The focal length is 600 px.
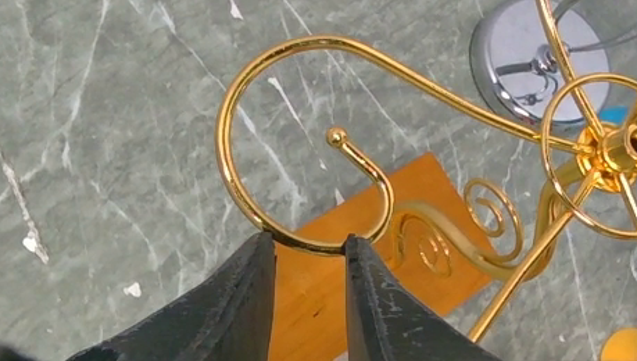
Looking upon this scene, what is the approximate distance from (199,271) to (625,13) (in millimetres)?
522

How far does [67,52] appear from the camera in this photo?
1.603 ft

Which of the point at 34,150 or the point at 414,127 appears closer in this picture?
the point at 34,150

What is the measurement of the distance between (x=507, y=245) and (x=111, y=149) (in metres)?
0.35

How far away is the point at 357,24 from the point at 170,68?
176 millimetres

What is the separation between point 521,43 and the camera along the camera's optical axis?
569 millimetres

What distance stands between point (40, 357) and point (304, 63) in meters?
0.31

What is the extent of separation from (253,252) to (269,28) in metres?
0.44

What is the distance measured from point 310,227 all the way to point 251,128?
9.7 centimetres

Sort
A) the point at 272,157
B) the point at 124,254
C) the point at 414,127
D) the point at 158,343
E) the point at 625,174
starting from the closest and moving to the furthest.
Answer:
the point at 158,343
the point at 625,174
the point at 124,254
the point at 272,157
the point at 414,127

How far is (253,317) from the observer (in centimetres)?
11.0

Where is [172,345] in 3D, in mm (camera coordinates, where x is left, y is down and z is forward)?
(19, 22, 80)

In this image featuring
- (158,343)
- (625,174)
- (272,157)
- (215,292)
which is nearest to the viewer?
(158,343)

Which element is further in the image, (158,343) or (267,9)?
(267,9)

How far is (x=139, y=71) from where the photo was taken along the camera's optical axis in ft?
1.63

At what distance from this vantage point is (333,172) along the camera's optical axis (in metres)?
0.51

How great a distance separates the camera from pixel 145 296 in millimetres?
453

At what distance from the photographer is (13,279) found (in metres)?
0.44

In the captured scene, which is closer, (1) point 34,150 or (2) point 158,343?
(2) point 158,343

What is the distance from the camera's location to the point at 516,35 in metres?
0.57

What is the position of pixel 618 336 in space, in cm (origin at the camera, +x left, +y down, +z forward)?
(-27.0, 14.1, 53.1)

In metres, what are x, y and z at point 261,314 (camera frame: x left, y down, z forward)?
(0.011, 0.026, 0.119)

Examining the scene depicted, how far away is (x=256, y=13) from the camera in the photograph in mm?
536
